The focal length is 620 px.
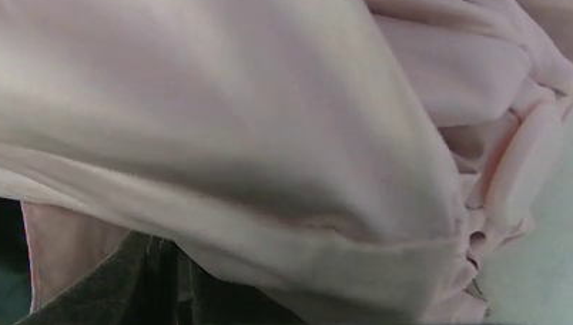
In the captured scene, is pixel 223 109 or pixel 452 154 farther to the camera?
pixel 452 154

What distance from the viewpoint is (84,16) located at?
82 mm

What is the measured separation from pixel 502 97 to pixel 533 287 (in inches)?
1.49

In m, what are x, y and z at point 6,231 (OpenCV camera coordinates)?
(-0.092, 0.023, 0.193)

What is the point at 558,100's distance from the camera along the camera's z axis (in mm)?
110

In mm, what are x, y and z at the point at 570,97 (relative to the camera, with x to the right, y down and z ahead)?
(47, -11, 109)

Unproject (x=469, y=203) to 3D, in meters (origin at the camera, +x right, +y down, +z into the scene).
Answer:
(0.031, 0.007, 0.112)

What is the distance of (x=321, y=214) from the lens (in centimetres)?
9.8

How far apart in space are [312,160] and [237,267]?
0.023 metres

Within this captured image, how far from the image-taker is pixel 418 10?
0.334ft

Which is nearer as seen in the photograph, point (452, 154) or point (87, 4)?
point (87, 4)

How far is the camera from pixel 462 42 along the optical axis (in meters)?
0.102

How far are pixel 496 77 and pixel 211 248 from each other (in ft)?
0.174

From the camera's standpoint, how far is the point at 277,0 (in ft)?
0.294

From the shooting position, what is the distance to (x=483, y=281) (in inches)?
4.86

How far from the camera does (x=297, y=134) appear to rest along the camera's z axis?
9.1 cm

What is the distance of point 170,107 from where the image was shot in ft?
0.285

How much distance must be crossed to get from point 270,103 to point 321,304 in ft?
0.118
